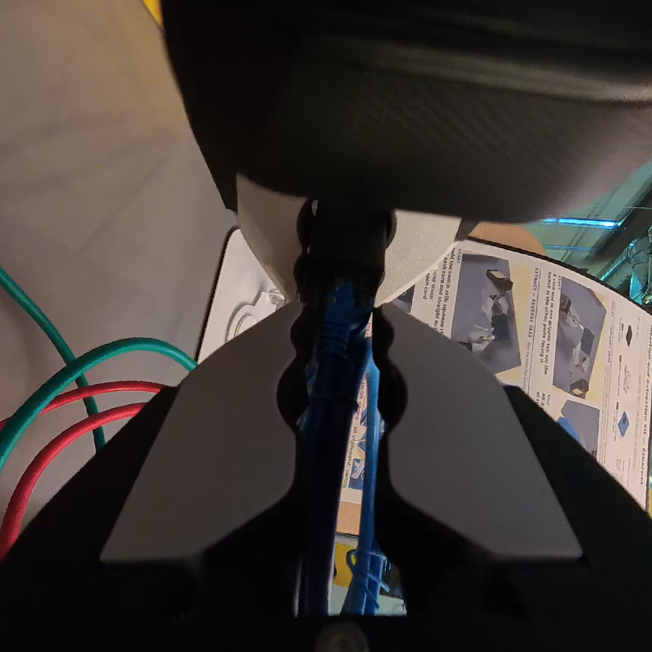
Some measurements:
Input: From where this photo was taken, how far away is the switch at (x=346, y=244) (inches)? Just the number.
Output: 5.6
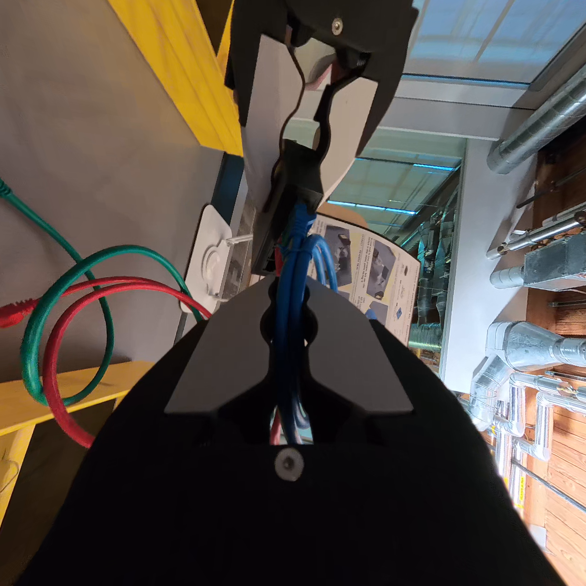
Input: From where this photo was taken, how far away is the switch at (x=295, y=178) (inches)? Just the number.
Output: 5.6
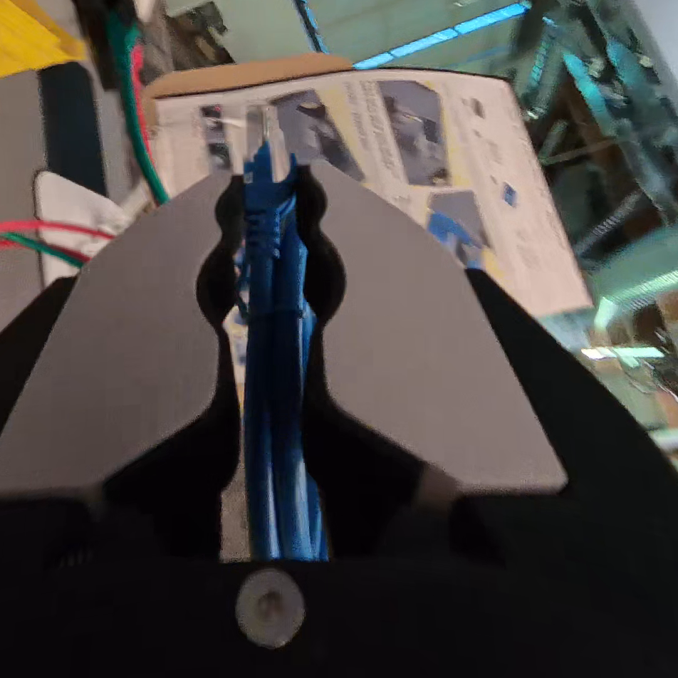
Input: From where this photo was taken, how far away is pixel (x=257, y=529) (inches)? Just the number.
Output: 4.8
